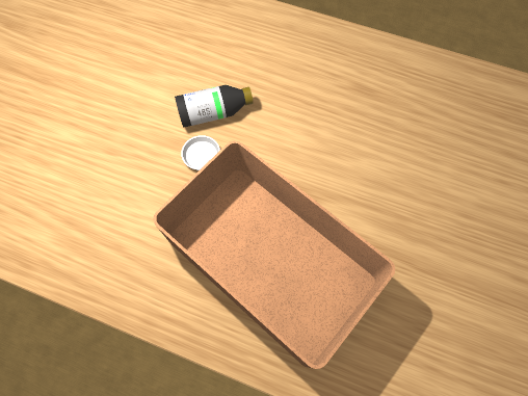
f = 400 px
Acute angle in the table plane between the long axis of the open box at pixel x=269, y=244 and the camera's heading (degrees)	48
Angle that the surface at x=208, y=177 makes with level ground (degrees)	90
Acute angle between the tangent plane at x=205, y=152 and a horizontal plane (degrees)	0
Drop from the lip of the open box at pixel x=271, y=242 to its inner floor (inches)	4
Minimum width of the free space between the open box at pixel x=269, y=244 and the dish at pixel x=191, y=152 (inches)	1
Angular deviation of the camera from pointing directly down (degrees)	22
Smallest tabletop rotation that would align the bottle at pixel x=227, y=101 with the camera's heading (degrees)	75
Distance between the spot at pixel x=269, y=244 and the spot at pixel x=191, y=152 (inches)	8
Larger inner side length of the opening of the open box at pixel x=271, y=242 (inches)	11
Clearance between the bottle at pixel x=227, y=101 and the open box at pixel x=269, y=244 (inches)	4
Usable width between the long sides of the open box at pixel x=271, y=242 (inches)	6
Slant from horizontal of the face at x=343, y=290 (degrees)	0
